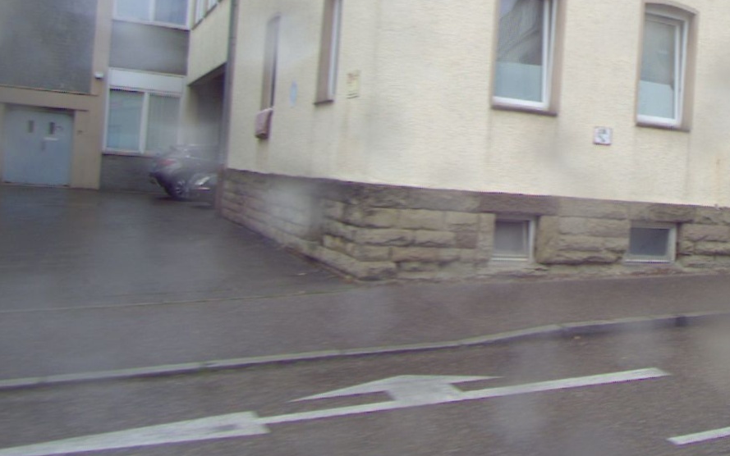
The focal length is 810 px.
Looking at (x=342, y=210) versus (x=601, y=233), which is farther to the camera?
(x=601, y=233)

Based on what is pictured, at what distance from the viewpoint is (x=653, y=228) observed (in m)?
10.5

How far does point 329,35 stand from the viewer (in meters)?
11.1

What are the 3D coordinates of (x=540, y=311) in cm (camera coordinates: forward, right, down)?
(982, 215, 100)

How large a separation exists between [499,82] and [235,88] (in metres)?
8.30

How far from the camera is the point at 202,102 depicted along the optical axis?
26.2m

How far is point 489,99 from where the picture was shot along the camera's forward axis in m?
9.35

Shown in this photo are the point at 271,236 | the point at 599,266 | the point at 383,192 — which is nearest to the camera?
the point at 383,192

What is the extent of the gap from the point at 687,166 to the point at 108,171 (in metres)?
19.1

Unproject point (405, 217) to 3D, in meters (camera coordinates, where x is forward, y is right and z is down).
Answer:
(9.11, 0.46, -0.11)

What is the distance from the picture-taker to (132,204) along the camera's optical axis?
26.0 metres

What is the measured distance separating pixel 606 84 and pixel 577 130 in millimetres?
711

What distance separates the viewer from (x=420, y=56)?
8.98 metres

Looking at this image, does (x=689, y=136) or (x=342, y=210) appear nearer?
(x=342, y=210)

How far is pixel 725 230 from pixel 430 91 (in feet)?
15.5

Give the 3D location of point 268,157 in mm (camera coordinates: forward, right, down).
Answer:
(13311, -1463, -1072)

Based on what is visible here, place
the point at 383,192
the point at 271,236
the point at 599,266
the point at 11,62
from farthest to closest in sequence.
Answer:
the point at 11,62 → the point at 271,236 → the point at 599,266 → the point at 383,192

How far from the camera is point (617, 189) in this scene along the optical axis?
32.8 ft

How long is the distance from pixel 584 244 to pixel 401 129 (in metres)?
2.76

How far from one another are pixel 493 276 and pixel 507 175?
1.19 meters

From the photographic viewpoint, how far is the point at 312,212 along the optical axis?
1061 cm

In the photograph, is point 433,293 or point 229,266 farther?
point 229,266

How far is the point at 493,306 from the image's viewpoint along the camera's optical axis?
376 inches
